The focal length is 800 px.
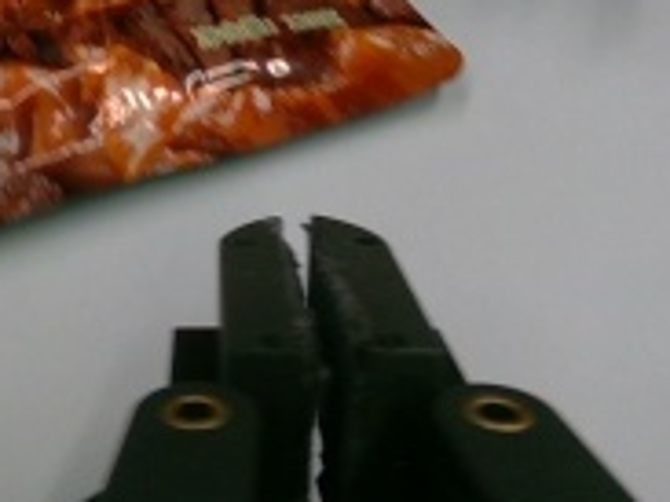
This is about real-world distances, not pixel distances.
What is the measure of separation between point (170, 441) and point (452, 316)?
0.395 feet

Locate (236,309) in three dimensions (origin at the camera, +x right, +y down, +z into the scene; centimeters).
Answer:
(-1.1, 0.6, 8.3)

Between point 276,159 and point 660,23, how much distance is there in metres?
0.13

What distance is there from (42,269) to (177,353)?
0.319ft

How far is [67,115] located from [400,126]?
0.09m

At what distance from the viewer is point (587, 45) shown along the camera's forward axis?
0.772 feet

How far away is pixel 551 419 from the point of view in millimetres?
74

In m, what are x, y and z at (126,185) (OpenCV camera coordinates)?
(-0.051, -0.016, 0.188)

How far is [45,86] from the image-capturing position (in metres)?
0.18

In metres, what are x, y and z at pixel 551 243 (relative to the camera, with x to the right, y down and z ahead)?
(0.050, -0.002, 0.195)

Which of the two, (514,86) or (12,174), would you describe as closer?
(12,174)

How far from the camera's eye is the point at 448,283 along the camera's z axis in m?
0.18

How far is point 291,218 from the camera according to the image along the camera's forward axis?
190mm

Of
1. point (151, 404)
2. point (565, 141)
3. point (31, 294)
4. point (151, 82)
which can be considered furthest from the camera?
point (565, 141)

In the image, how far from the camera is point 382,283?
88 mm

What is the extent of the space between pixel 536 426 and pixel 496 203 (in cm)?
13.1

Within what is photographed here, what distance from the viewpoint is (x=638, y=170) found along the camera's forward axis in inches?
8.30

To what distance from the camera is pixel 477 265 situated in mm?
189

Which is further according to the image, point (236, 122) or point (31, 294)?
point (236, 122)

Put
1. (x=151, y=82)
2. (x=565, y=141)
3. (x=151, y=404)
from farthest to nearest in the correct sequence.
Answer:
1. (x=565, y=141)
2. (x=151, y=82)
3. (x=151, y=404)

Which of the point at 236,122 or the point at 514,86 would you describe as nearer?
the point at 236,122

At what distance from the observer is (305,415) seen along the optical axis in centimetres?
7.7
